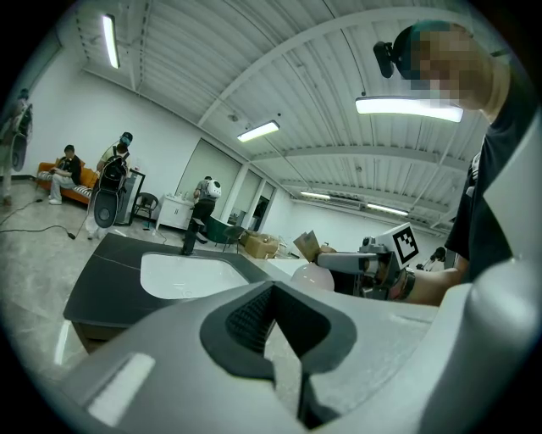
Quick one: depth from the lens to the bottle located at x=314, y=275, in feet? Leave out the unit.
0.7
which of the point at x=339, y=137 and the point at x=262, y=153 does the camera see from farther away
point at x=262, y=153
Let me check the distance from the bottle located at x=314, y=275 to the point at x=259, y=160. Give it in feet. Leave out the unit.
12.5
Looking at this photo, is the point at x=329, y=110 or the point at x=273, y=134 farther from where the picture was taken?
point at x=273, y=134
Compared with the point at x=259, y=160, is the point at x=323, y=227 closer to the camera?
No
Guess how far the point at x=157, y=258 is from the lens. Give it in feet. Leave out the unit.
1.4
